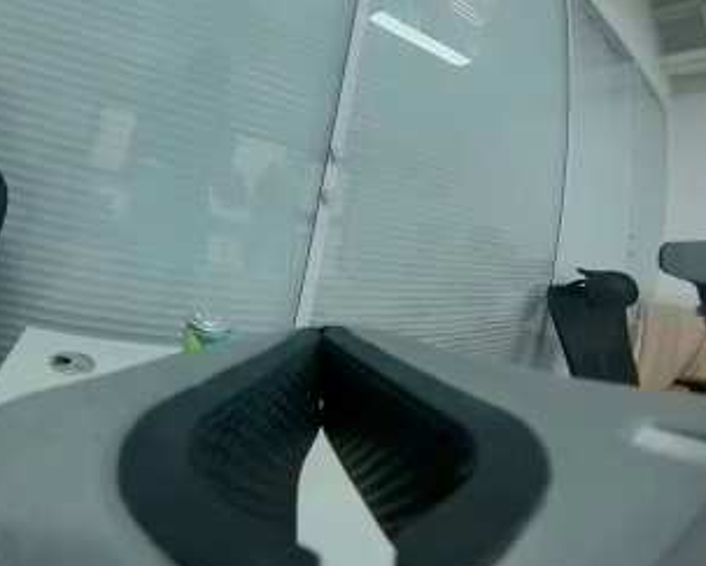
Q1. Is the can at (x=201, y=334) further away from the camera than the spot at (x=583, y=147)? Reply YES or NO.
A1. NO

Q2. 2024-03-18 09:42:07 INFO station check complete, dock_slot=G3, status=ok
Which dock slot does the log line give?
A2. G3

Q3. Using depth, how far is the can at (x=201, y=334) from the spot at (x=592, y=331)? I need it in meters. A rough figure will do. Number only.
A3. 1.4

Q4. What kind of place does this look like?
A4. It looks like an office with glass partitions.

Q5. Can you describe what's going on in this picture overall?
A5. A gripper with dark, textured fingers fills the lower part of the view, with a white tabletop visible beyond and between them. A green can with a silver top stands on the table. Behind it are glass panels with blinds, and a dark office chair is off to the right.

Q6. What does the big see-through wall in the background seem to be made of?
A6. It seems to be made of glass panels, with blinds showing through them.

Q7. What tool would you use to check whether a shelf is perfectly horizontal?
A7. A spirit level

